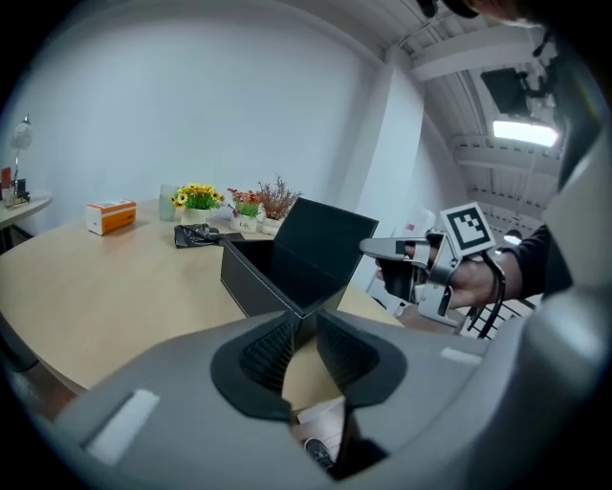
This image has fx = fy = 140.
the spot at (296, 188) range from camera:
973 mm
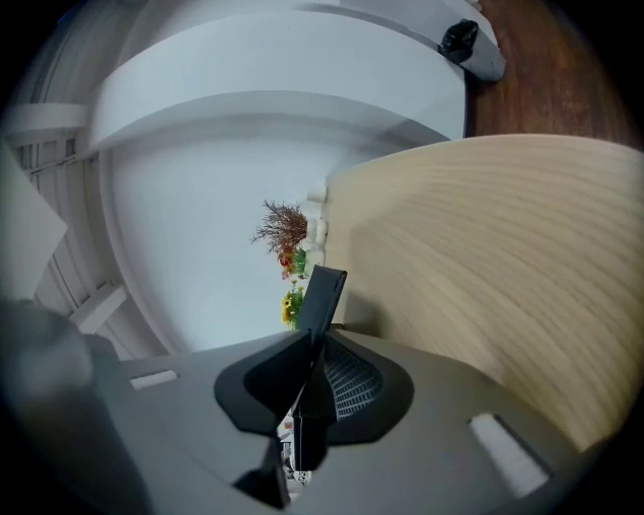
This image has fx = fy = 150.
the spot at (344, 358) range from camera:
81 mm
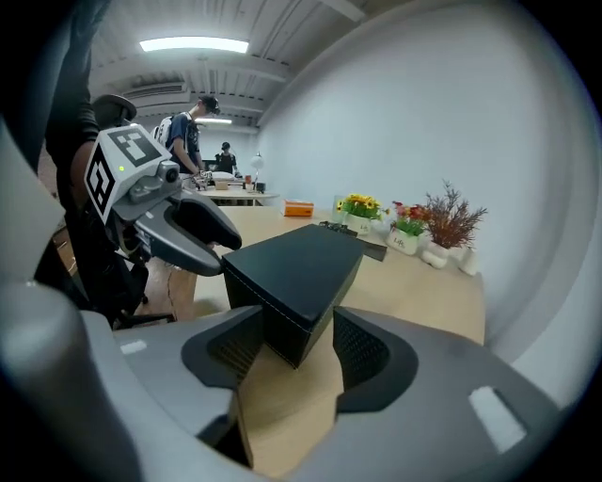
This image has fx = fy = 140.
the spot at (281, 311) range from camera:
104 mm
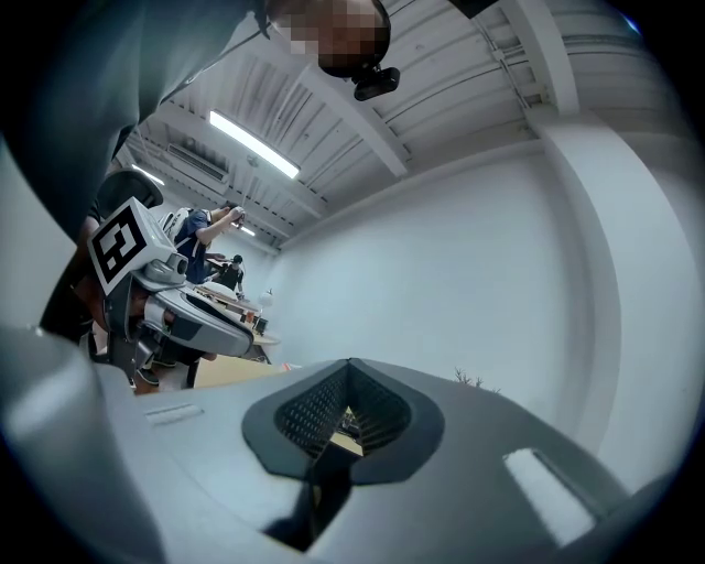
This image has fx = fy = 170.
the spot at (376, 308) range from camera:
1303 mm
